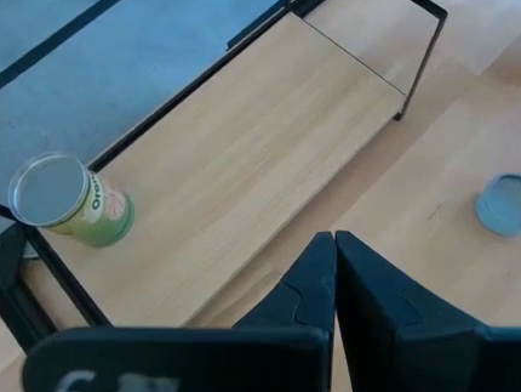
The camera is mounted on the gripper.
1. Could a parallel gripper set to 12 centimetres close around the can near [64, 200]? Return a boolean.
True
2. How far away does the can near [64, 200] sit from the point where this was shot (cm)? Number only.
33.8
